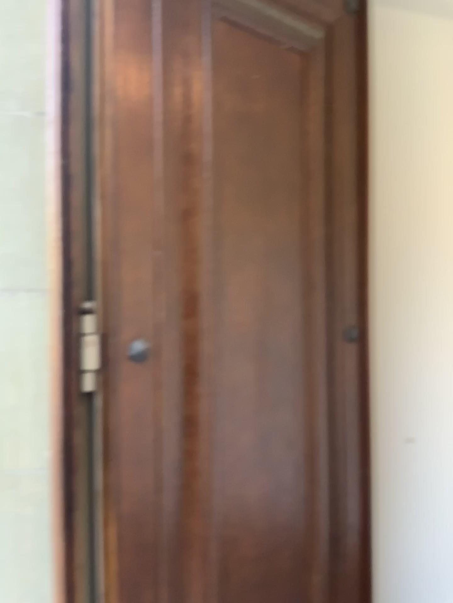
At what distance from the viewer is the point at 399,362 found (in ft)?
7.68

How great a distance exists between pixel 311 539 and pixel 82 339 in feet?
3.75

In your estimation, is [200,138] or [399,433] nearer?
[200,138]

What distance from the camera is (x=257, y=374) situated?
1.68 m

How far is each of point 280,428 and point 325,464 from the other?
29 centimetres

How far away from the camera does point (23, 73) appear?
1444mm

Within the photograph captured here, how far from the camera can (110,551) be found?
4.41 ft

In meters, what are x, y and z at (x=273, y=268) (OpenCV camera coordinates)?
(0.16, -0.09, 1.74)

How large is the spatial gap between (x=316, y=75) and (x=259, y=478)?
145 cm

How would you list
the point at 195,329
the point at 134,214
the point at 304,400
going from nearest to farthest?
the point at 134,214 < the point at 195,329 < the point at 304,400

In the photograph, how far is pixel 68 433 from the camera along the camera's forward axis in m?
1.29

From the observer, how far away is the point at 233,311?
1.62 m

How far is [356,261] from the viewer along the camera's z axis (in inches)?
79.9

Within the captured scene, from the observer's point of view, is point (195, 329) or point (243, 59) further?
point (243, 59)

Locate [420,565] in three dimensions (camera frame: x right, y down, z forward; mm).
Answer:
(896, 1249, 2359)

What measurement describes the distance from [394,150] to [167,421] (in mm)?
1638

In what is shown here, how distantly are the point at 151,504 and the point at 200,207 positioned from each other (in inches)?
33.4

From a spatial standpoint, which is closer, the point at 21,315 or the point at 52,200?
the point at 52,200

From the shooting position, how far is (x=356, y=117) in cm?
203

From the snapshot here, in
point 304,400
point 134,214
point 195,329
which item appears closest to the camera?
point 134,214

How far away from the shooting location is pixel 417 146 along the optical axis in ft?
7.78

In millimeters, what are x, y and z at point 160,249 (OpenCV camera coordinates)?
(-184, -128, 1448)

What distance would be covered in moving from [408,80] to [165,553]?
219 centimetres
